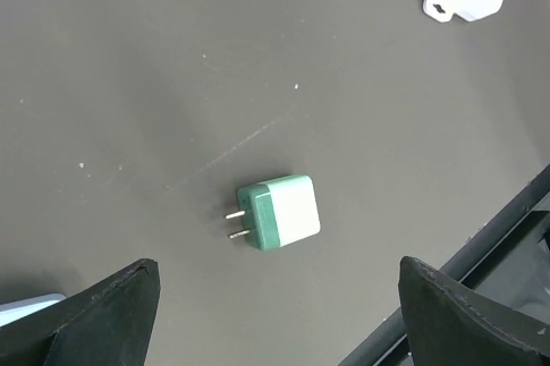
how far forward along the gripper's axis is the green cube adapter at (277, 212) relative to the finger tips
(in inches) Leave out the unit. 3.9
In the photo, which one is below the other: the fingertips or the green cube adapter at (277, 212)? the fingertips
